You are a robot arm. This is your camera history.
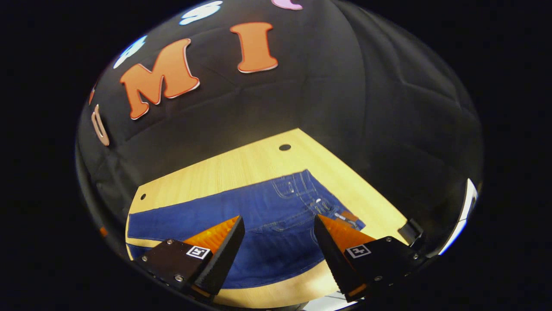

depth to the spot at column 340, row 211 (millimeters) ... 268
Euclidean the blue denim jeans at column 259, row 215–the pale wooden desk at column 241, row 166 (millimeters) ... 256
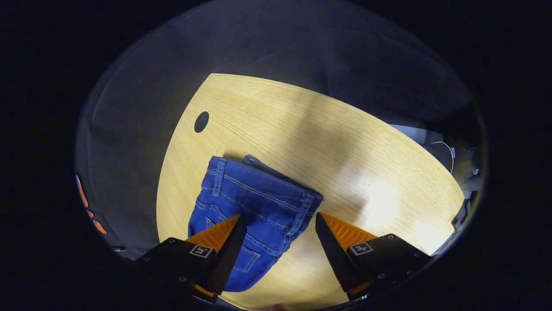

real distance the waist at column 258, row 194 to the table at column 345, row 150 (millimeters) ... 116
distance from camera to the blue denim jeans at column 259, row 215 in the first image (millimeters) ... 322
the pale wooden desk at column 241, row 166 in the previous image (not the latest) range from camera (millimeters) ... 522
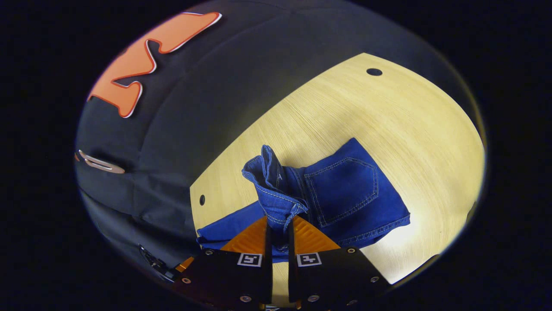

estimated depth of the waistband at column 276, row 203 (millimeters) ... 131
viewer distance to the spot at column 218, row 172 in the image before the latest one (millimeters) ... 177
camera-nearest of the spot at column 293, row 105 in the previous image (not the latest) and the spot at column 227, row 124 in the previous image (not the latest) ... spot at column 293, row 105 in the previous image (not the latest)
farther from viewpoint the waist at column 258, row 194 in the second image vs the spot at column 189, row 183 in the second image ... spot at column 189, row 183 in the second image
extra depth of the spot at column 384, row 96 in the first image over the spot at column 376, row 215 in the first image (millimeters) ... 133
